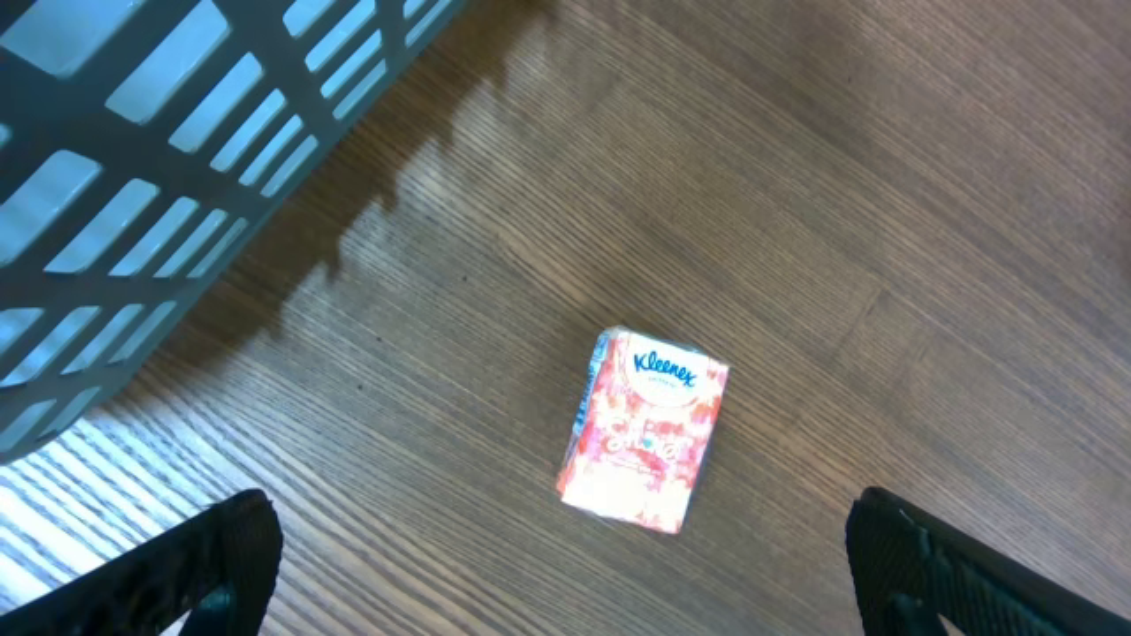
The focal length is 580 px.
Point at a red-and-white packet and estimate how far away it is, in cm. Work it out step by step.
Location: (658, 382)
Opposite edges: (613, 519), (667, 343)
Size in the image = √((667 − 613)² + (519 − 343)²) = 184 px
Physical size ≈ 7.5 cm
Depth = focal length × physical size / size in the image = 580 × 7.5 / 184 = 23.6 cm
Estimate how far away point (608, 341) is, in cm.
24.3
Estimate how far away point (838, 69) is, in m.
0.285
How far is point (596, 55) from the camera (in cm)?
26.8
